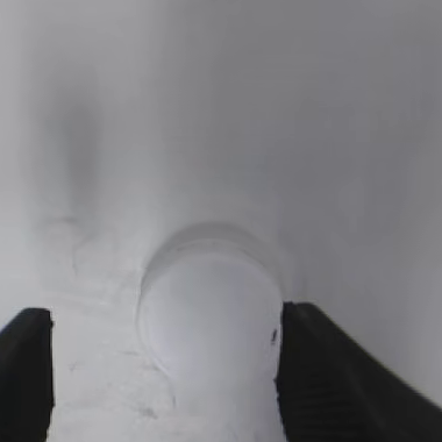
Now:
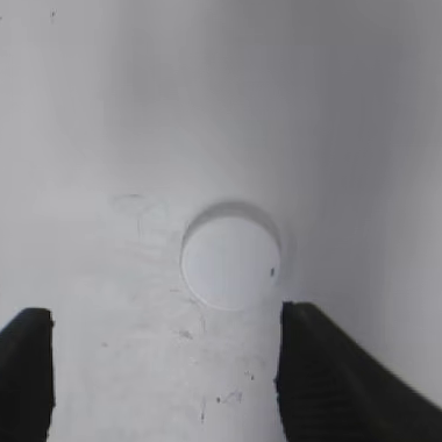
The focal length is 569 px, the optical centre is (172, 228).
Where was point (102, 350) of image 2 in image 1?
hidden
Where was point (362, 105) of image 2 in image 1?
[412, 84]
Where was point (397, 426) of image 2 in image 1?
on the gripper
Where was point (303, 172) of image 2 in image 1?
[318, 186]
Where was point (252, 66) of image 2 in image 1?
[243, 23]
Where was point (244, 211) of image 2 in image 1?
[231, 243]
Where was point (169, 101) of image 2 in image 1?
[114, 79]
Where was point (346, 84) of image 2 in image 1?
[388, 51]
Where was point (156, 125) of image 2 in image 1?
[96, 115]
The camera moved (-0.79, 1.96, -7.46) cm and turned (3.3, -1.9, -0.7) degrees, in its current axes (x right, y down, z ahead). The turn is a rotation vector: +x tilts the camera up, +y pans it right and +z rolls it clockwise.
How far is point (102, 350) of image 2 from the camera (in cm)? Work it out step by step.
Match in image 1: hidden, so can't triangulate
Depth by eye ≈ 24.7 cm
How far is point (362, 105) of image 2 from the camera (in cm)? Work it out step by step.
Match in image 1: (412, 84)
Lens distortion: small
Corrected for the turn = (412, 84) rotated by (-3.3, 1.9, 0.7) degrees = (433, 120)
Disparity in x = 433 − 362 = 71 px
Pixels from centre = 433 − 172 = 261 px
Depth = (focal length × move right − pixels from centre × move ahead) / disparity = (569 × (-0.79) − 261 × (-7.46)) / 71 = (-449.51 − (-1947.06)) / 71 = 1497.55 / 71 = 21.1 cm
